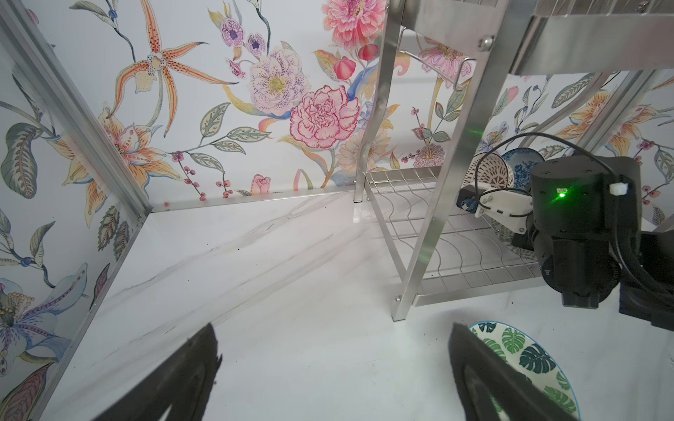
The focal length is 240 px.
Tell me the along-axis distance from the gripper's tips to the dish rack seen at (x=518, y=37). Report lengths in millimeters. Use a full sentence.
The forward distance from the fingertips along the gripper's pointing direction to the dish rack seen at (x=518, y=37) is 109 millimeters.
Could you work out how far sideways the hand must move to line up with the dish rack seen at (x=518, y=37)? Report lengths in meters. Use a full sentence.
In the left-right direction, the dish rack seen at (x=518, y=37) is displaced from the claw by 0.115 meters right.
